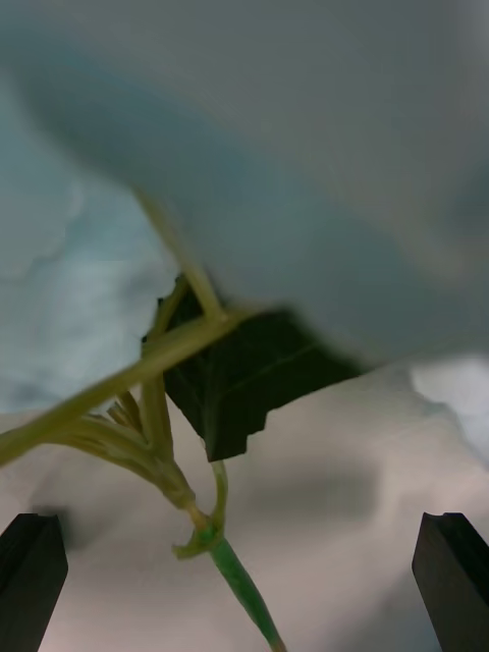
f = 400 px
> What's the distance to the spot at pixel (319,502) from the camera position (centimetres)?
11.4 centimetres
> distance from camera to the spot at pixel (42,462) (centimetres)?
9.3 centimetres
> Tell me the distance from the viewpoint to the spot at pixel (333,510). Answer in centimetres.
11.6 centimetres
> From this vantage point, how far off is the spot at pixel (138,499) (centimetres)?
10.6 centimetres
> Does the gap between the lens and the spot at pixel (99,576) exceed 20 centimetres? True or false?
false
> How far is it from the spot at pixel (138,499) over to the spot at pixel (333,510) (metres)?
0.056 metres
